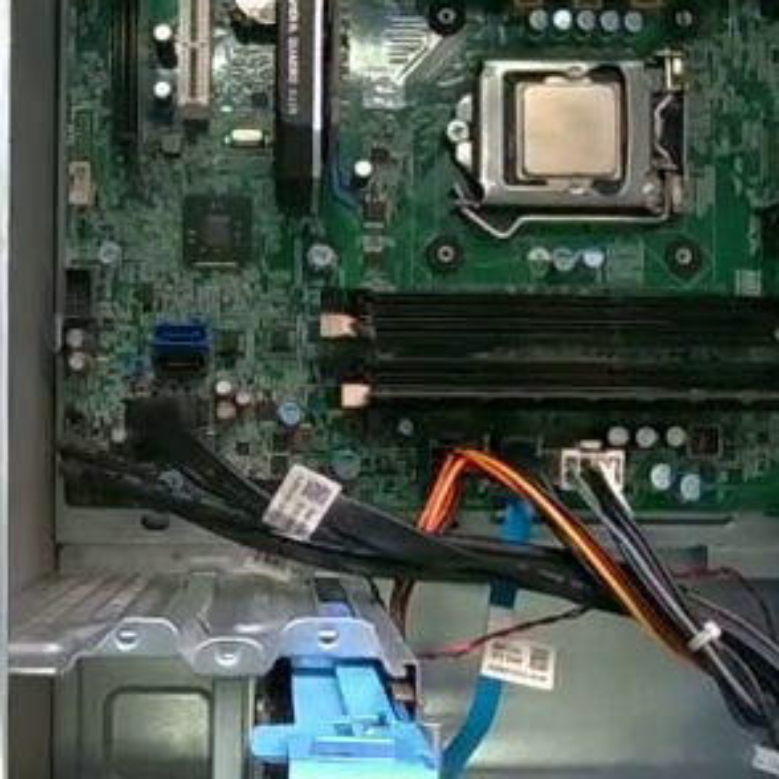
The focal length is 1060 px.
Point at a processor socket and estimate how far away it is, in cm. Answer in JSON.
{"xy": [555, 136], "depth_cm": 32.1}
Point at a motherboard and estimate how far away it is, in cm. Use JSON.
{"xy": [454, 128], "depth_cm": 32.5}
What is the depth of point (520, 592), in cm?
29.1
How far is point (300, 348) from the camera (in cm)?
32.6
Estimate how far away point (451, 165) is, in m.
0.33
